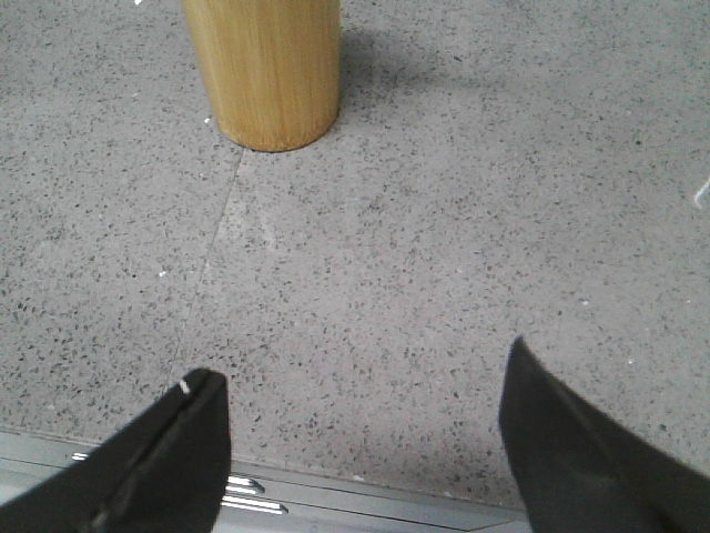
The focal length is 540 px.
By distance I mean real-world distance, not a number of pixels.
[INFO] pixel (474, 205)–pixel (175, 63) distance: 22cm
[INFO] lens-to-pixel (175, 63) distance: 37cm
[INFO] camera depth of pixel (303, 96): 30cm
[INFO] distance pixel (537, 166) to pixel (213, 473): 28cm
[INFO] proximity winner pixel (709, 189) vs pixel (213, 473): pixel (213, 473)
[INFO] greater camera distance (pixel (474, 205), pixel (439, 81)): pixel (439, 81)
